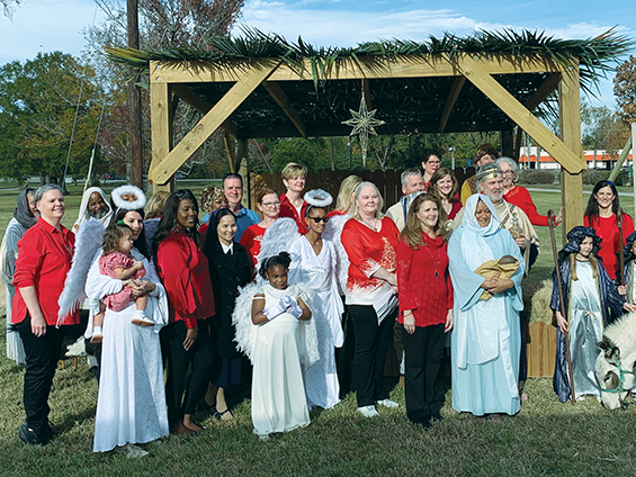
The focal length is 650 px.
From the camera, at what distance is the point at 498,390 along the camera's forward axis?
465 centimetres

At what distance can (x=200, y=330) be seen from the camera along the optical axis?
4.69 meters

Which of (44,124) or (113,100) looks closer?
(113,100)

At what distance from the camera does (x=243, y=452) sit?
14.2 feet

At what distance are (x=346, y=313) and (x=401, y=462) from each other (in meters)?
2.03

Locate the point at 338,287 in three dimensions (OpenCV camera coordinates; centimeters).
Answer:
(16, 39, 512)

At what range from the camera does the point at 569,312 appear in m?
4.97

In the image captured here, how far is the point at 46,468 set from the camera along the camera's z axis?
13.9ft

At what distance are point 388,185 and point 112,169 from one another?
149 feet

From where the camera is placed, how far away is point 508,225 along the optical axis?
5251 millimetres

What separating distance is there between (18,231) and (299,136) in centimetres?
703

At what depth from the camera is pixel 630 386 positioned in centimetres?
473

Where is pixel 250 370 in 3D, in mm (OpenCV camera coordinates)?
(-559, 1103, 5453)

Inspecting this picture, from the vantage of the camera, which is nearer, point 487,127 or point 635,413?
point 635,413

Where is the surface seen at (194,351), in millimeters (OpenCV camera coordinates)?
(-880, 808, 4702)

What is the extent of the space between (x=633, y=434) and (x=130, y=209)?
373 cm

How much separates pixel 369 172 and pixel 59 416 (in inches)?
300

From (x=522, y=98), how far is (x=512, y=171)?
3.61 metres

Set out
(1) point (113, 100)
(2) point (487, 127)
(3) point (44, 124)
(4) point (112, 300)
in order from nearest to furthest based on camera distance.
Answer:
1. (4) point (112, 300)
2. (2) point (487, 127)
3. (1) point (113, 100)
4. (3) point (44, 124)

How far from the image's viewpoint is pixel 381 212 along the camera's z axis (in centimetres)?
499

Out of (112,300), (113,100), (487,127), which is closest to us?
(112,300)

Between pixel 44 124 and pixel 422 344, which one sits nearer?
pixel 422 344

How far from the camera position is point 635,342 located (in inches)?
183
